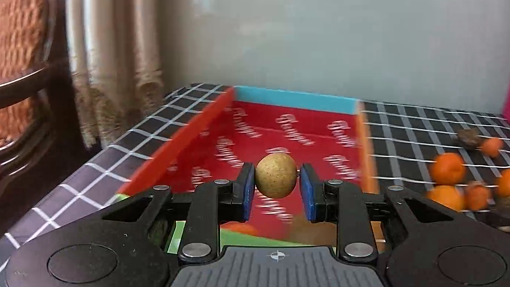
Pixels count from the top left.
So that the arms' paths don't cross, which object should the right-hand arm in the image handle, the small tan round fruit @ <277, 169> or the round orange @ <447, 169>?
the round orange

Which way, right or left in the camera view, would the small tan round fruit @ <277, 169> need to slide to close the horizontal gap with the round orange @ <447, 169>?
right

